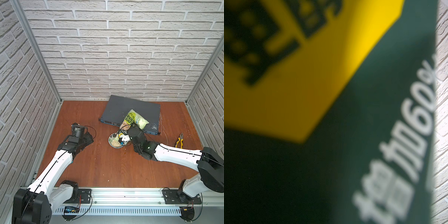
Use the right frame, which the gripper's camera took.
Give me the difference in range between point column 447, row 142 and point column 365, row 179, the first being farther. -> Around 349 millimetres
How far is point column 437, row 161 from me, looking through this camera? -> Around 429 millimetres
Pick the farther one: point column 443, row 21 or point column 439, row 197. -> Point column 439, row 197
Using depth, how far is point column 443, row 21 from point column 365, row 179? -> Around 520 millimetres
Estimate the distance that separates point column 444, row 14 and point column 447, row 142. -> Around 395 millimetres
Give me the range from the camera to point column 444, row 14. -> Around 334 millimetres
What's the distance to point column 447, row 160 from the camera position? -> Around 411 millimetres
